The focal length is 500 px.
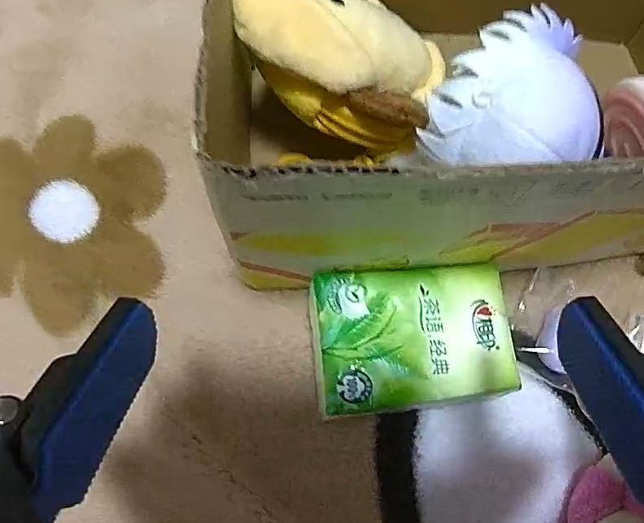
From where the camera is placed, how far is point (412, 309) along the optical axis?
0.181 metres

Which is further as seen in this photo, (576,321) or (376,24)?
(376,24)

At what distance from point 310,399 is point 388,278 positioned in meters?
0.059

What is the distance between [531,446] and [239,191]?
0.548 feet

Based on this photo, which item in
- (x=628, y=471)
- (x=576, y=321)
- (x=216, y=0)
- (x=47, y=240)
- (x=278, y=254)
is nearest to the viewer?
(x=628, y=471)

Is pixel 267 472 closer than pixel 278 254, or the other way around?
pixel 278 254

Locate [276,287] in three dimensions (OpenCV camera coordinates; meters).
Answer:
(-0.018, 0.011, 0.206)

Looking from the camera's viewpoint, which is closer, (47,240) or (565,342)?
(565,342)

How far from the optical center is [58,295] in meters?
0.203

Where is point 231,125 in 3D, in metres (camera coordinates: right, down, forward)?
(-0.031, -0.045, 0.162)

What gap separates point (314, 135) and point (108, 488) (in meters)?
0.185

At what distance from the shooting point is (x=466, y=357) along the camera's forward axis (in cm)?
17.6

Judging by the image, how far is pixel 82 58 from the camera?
24.9 cm

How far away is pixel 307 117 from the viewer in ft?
0.595

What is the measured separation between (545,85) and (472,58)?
0.082 feet

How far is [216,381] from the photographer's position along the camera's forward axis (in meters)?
0.198

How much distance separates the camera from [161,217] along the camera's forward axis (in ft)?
0.726

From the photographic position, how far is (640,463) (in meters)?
0.070

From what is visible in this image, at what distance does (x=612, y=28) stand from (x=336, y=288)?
0.235 m

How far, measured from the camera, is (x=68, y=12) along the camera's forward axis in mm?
260

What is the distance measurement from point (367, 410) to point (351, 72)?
11.7cm

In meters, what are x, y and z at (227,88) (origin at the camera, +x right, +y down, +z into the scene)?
(-0.030, -0.053, 0.149)

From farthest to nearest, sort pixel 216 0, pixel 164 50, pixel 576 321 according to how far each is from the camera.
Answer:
1. pixel 164 50
2. pixel 216 0
3. pixel 576 321
